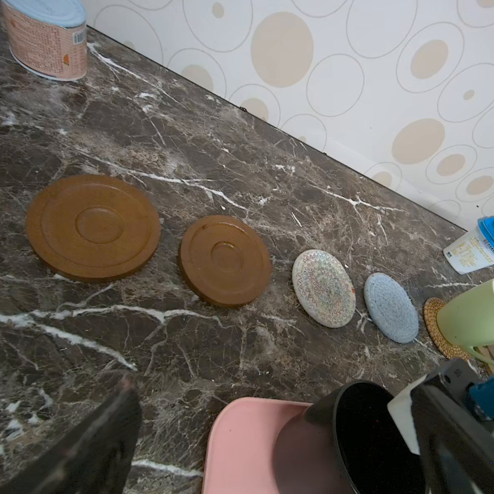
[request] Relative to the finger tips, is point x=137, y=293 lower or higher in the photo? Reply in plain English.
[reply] In the photo, point x=137, y=293 appears higher than the finger tips.
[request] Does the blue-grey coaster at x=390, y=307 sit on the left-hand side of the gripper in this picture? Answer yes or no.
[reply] no
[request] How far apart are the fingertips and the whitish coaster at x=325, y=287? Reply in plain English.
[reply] About 0.292 meters straight-line.
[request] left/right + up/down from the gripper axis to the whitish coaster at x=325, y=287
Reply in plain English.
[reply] The sideways and vertical offset from the gripper's axis to the whitish coaster at x=325, y=287 is 0.067 meters right and 0.130 meters down.
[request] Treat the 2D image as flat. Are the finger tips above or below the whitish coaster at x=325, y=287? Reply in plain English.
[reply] In the 2D image, the finger tips are below the whitish coaster at x=325, y=287.
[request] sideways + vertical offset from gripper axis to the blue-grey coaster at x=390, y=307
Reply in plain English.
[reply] The gripper should go 0.178 meters right and 0.184 meters down.
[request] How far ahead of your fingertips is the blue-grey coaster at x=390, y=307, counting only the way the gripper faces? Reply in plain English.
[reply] About 0.282 meters.
